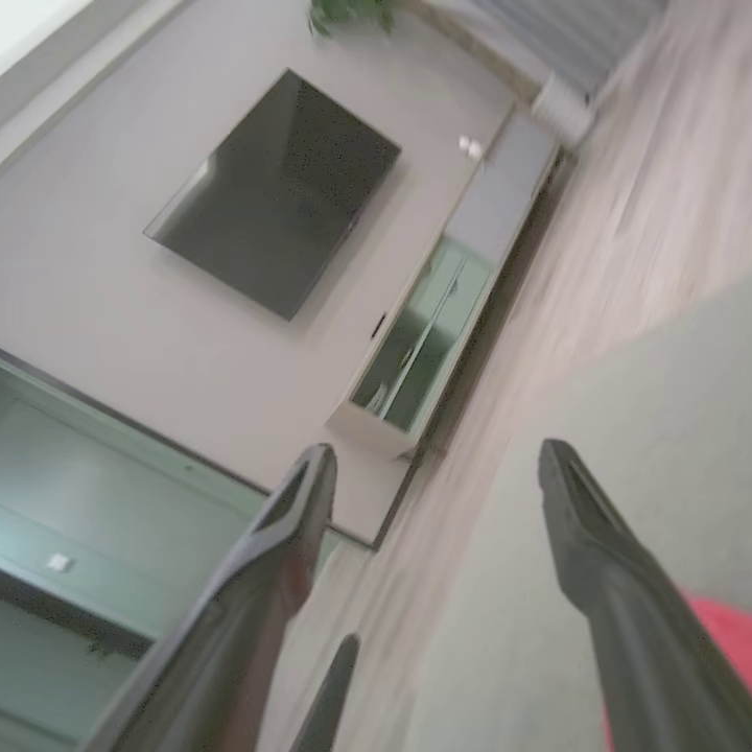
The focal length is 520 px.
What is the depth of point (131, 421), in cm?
217.2
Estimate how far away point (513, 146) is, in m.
2.816
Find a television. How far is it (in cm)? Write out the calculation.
Position in the image: (260, 215)
Endpoints: (215, 151), (346, 235)
Apparent span = sqrt((346 - 215)^2 + (235 - 151)^2) = 156 px
Actual span ≈ 73.0 cm
Distance from the camera = focal length * actual span / apparent span = 520 * 73.0 / 156 = 243.3 cm
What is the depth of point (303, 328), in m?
2.494
